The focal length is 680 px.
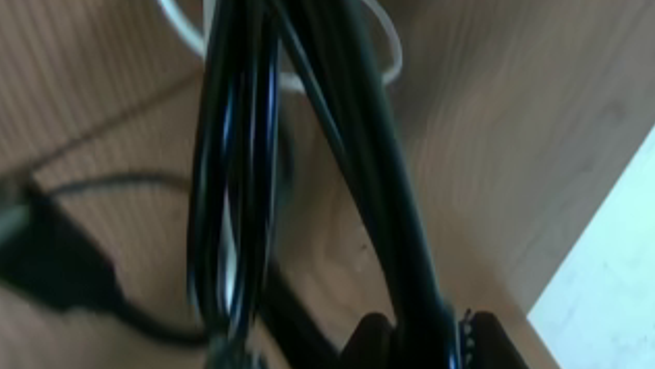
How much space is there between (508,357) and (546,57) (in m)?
0.349

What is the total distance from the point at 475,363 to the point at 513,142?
1.351 feet

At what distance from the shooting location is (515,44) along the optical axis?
0.365 metres

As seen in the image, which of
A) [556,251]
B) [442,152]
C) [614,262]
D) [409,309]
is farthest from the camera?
[556,251]

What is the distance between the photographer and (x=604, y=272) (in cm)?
76.4

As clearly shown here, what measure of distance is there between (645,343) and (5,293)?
25.82 inches

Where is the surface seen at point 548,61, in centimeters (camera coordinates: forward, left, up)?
(39.8, -13.7, 7.6)

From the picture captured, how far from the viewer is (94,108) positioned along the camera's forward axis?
0.895 feet

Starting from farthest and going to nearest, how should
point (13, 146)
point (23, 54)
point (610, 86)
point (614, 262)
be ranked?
point (614, 262) > point (610, 86) > point (13, 146) > point (23, 54)

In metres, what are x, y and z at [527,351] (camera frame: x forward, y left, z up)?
(0.972, -0.292, -0.242)

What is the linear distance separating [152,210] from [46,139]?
78mm

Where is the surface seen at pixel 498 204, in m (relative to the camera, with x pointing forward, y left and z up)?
(0.561, -0.146, -0.017)

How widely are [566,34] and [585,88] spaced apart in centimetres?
8.3

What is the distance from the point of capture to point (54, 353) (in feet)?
1.383

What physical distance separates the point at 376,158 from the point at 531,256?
0.688 m

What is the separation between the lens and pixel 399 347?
0.092 meters

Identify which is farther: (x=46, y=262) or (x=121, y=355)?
(x=121, y=355)

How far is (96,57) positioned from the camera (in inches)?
9.90

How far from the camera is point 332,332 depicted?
62.4cm

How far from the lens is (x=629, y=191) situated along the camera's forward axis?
66.7 centimetres

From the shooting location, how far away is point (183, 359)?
20.27 inches

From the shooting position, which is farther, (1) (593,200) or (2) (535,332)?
(2) (535,332)

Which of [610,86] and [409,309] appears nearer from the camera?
[409,309]
